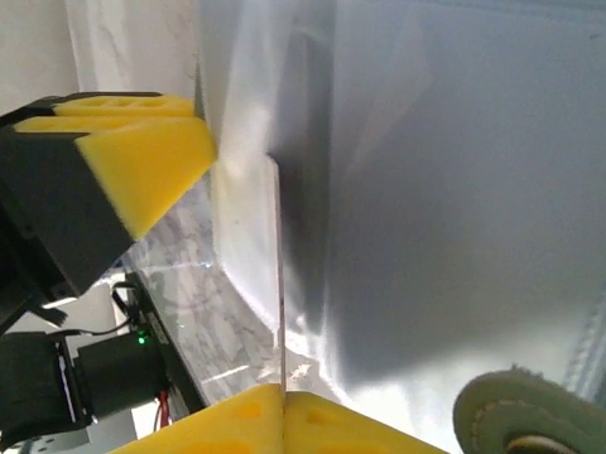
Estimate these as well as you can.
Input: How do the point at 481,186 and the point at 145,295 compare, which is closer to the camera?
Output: point at 481,186
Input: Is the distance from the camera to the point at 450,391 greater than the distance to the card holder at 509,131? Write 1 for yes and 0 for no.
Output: 1
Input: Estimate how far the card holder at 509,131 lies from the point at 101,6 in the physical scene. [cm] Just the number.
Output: 34.7
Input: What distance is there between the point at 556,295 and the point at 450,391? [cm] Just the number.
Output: 3.5
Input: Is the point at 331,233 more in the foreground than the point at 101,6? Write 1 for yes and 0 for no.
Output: 1
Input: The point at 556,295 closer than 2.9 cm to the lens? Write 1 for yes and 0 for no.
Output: 0
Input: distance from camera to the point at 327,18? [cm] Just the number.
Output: 9.8
